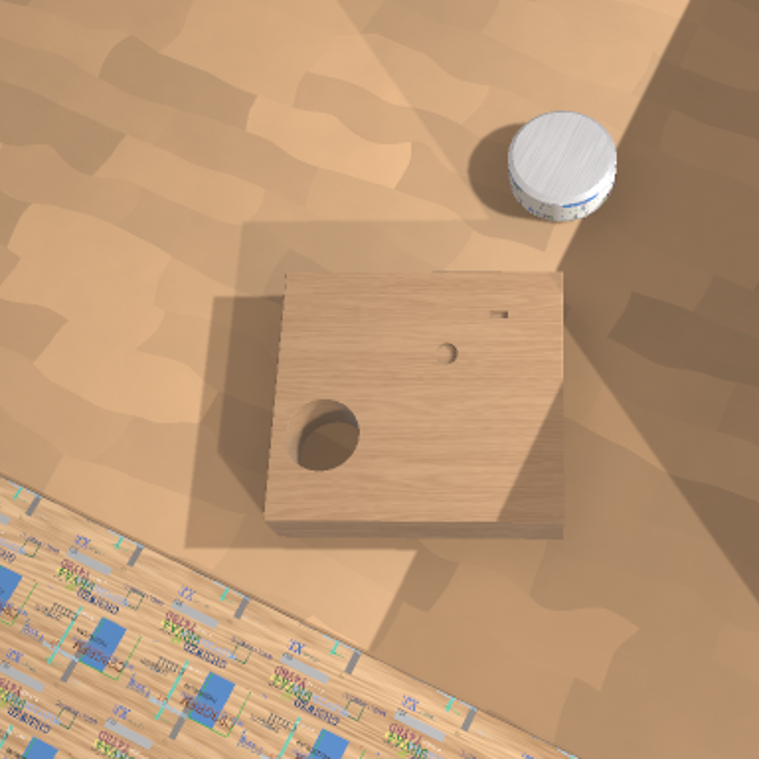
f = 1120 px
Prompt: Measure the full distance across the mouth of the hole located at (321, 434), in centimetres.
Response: 5.3 cm

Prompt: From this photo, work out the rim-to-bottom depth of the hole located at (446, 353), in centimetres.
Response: 0.4 cm

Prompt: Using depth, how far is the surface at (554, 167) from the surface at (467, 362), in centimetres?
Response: 18.2 cm

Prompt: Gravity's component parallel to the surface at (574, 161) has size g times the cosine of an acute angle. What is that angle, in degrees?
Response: 90°

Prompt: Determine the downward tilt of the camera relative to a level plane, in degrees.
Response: 68°

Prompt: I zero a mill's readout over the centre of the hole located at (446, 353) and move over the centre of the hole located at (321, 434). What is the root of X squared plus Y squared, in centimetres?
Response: 10.5 cm

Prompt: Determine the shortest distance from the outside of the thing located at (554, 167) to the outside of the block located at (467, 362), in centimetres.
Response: 6.7 cm

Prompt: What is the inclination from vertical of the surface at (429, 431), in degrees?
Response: 90°

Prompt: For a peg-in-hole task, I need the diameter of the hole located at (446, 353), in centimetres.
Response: 1.6 cm

